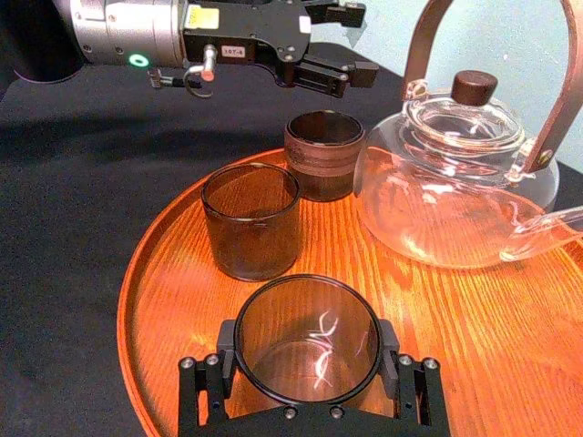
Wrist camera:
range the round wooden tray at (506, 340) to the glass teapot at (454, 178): 4.1 inches
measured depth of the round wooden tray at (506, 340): 8.5 inches
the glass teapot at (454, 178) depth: 8.8 inches
